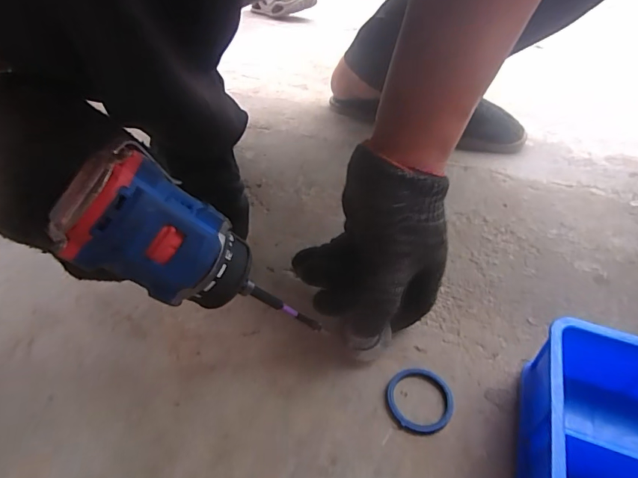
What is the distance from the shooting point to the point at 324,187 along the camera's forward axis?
486mm

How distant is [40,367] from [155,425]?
0.372 feet

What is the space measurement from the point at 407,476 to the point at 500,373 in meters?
0.11

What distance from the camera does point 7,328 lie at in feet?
1.16

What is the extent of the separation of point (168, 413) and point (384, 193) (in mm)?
221

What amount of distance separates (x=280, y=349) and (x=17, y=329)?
0.746 ft

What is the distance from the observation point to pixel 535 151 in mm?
556

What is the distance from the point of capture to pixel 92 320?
0.36 m

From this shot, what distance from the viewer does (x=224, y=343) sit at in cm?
34.8

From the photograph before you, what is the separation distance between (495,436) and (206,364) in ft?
0.71

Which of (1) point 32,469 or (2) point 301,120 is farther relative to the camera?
(2) point 301,120

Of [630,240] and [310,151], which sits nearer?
[630,240]

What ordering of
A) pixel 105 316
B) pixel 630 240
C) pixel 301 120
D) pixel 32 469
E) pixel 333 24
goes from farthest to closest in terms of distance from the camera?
1. pixel 333 24
2. pixel 301 120
3. pixel 630 240
4. pixel 105 316
5. pixel 32 469

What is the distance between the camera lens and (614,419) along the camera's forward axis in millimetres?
304

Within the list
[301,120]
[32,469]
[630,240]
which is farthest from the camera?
[301,120]

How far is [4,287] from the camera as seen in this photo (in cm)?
38.2

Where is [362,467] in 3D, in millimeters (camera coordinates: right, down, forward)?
(28, 152, 286)

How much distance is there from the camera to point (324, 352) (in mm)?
344

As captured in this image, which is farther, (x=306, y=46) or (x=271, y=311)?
(x=306, y=46)

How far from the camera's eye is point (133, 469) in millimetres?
281

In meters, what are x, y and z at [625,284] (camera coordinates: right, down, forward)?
(0.273, 0.041, 0.397)

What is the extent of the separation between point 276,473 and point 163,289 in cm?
15.4

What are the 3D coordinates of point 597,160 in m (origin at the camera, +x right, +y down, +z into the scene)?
(0.347, -0.098, 0.554)
